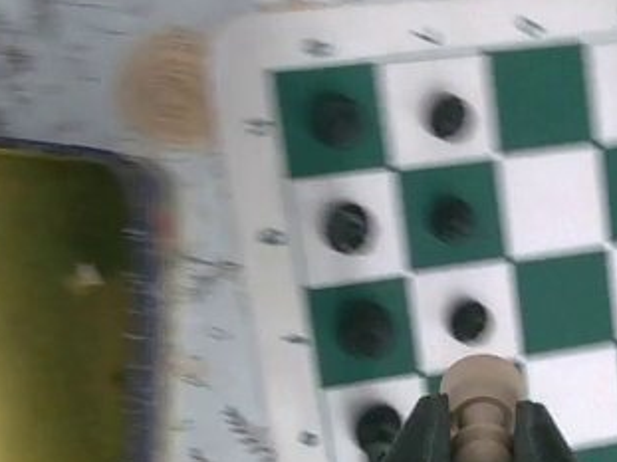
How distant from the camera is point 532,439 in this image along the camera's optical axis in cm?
11.1

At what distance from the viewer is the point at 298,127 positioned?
0.30 meters

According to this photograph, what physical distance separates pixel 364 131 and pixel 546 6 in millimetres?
77

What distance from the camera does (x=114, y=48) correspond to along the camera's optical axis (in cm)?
30.5

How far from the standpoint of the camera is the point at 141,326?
12.13 inches

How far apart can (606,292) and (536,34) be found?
0.313ft

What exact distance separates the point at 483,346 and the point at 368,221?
6.1 cm

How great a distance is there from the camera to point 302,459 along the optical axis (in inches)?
12.13

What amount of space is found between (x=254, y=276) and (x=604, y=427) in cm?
13.9

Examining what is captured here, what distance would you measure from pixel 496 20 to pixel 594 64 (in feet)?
0.12

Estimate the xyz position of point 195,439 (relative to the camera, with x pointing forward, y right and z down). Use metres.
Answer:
(0.310, -0.038, 0.073)

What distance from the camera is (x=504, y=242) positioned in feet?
0.98

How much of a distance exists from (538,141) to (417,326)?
0.08 metres

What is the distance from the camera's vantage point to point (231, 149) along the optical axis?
0.30 meters

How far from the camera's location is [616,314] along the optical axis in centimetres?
29.8

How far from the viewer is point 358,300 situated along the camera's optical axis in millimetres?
304

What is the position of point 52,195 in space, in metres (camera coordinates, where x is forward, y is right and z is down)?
(0.306, -0.081, -0.011)

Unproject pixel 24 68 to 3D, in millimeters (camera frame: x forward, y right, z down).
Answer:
(307, -88, -51)
